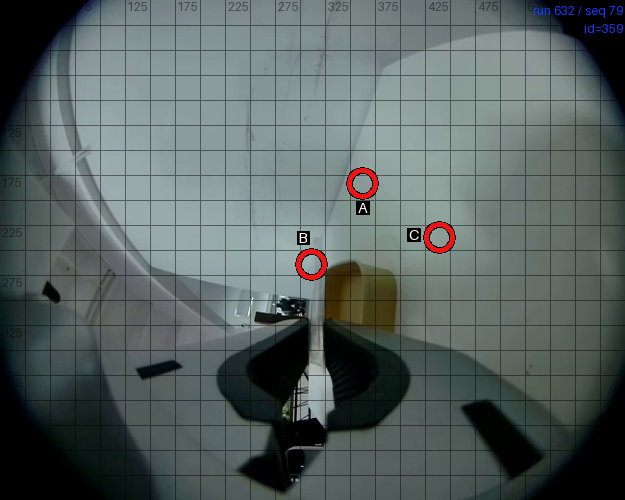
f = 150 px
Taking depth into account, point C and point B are 25.7 inches apart.
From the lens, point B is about 29.0 inches away.
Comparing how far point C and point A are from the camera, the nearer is point C.
